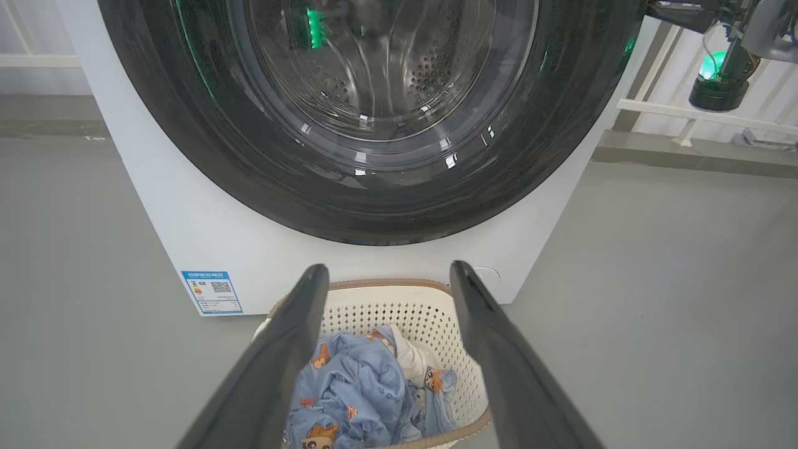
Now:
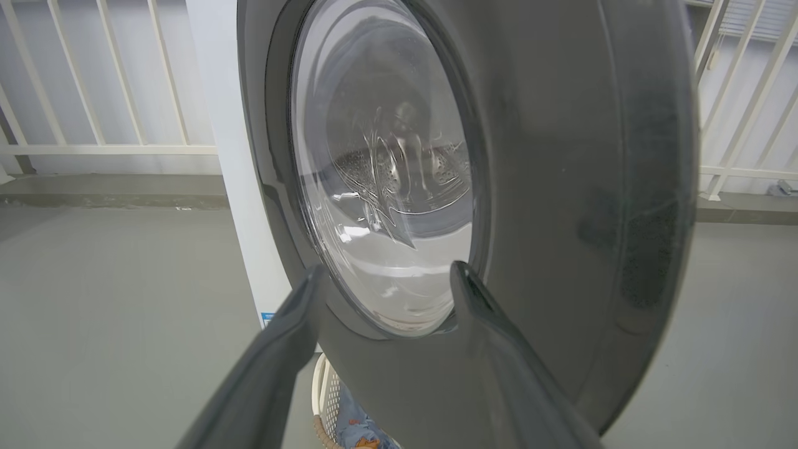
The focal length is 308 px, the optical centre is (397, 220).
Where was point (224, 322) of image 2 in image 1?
[146, 278]
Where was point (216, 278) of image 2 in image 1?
[136, 224]
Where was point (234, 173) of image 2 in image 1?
[103, 73]
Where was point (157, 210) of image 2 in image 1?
[62, 140]
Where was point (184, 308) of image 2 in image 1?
[95, 263]
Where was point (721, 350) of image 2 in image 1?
[689, 299]
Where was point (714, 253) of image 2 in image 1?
[682, 199]
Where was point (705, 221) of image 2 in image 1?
[675, 167]
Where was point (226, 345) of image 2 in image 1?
[149, 307]
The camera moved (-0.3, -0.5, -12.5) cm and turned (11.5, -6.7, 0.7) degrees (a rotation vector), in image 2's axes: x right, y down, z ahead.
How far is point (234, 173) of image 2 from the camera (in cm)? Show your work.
In image 1: (103, 73)
Lens distortion: too large to triangulate
Depth ≈ 45.0 cm
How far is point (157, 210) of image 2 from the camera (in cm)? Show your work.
In image 1: (62, 140)
Lens distortion: too large to triangulate
Depth ≈ 123.5 cm
